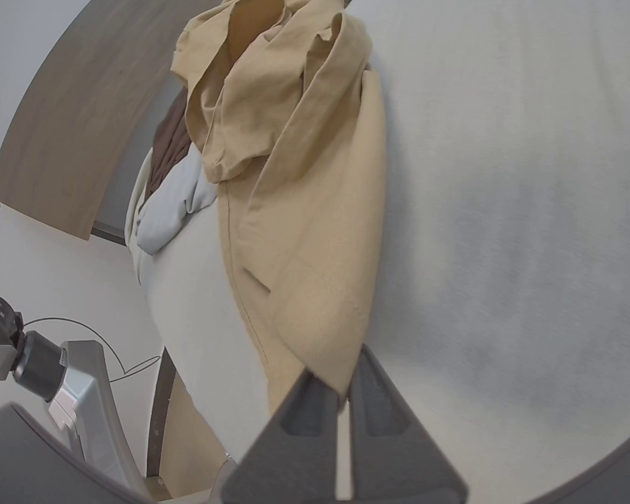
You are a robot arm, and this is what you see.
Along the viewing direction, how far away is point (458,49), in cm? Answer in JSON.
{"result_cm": 12.3}
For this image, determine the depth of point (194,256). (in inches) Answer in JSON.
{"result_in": 11.3}
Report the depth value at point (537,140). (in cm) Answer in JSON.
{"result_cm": 8.7}
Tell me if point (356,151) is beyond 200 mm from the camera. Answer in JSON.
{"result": false}
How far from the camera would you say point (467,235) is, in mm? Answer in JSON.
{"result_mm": 109}
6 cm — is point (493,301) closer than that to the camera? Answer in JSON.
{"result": false}
